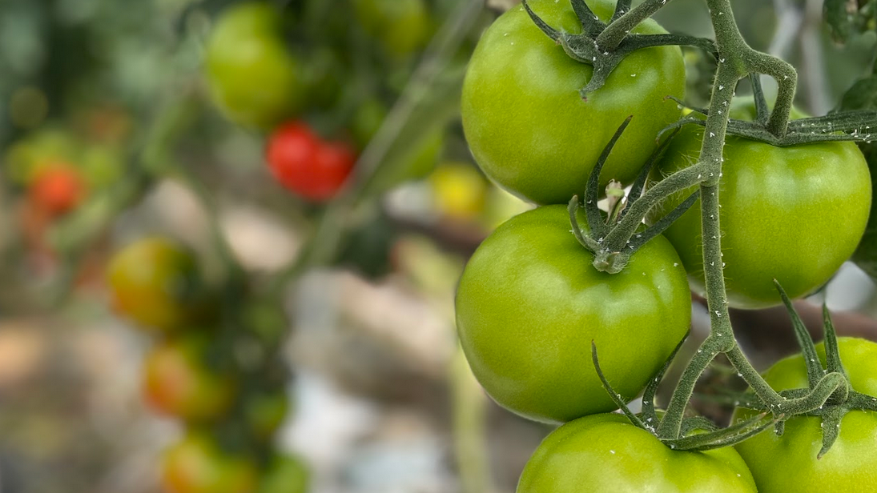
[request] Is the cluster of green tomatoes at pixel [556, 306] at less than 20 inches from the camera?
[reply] yes
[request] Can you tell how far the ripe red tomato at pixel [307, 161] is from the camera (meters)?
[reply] 0.742 meters
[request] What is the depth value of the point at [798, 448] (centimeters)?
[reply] 36.1 centimeters
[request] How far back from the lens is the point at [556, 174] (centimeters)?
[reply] 37.8 centimeters
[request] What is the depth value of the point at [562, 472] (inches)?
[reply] 13.9 inches
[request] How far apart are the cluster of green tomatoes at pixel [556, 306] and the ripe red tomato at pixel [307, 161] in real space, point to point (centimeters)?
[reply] 40.1 centimeters
